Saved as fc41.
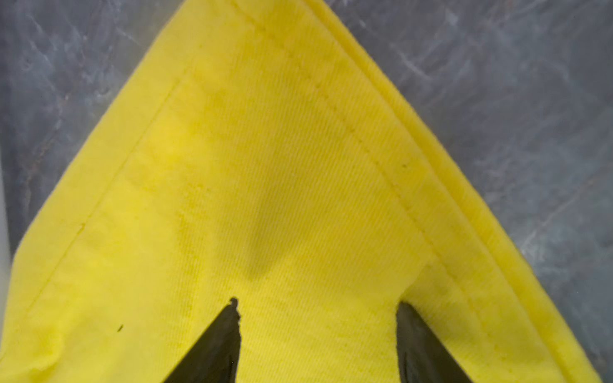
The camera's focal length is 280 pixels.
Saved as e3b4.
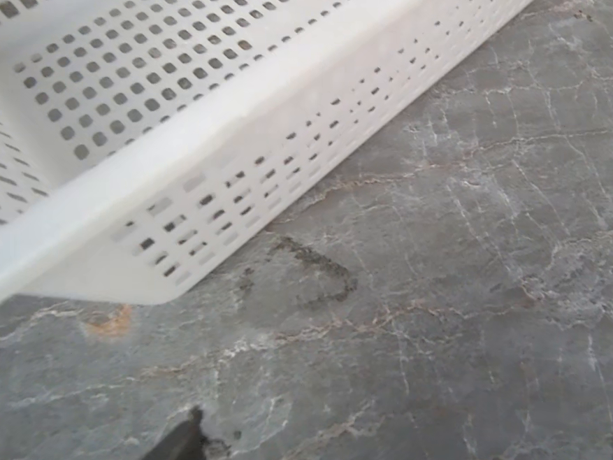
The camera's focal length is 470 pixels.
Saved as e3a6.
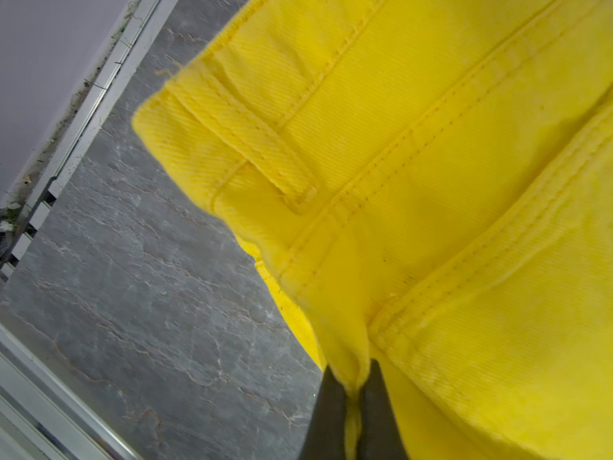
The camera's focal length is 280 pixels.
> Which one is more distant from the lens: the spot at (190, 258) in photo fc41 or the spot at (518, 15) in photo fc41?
the spot at (190, 258) in photo fc41
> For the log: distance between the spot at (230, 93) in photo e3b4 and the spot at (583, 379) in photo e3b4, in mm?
154 mm
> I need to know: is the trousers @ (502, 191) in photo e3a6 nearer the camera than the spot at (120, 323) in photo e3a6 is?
yes
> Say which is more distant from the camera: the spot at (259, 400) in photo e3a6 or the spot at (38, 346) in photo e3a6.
the spot at (38, 346) in photo e3a6
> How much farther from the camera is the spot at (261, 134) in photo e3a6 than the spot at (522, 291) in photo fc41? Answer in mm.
23 mm
